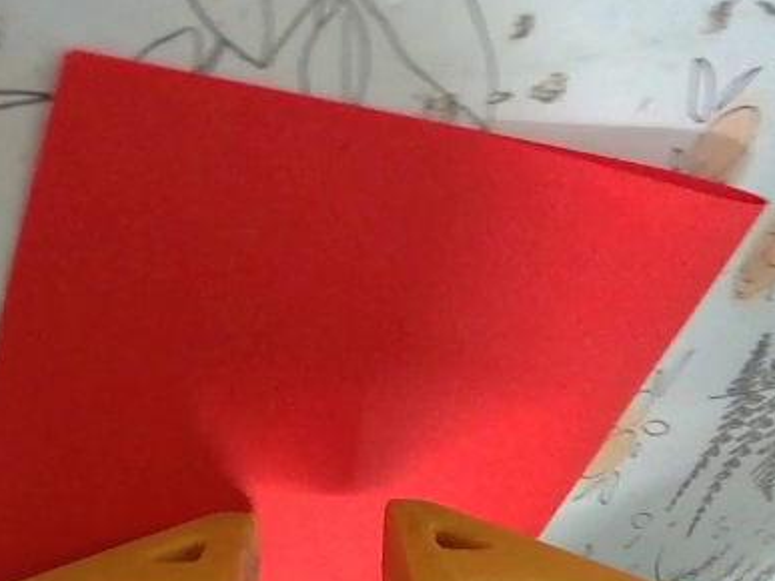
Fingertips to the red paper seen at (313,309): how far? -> Looks like 3.3 cm.
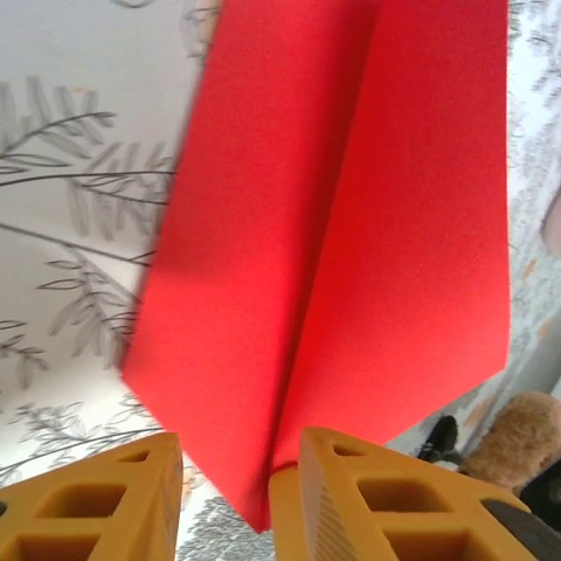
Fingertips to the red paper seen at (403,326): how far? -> Looks like 6.3 cm.
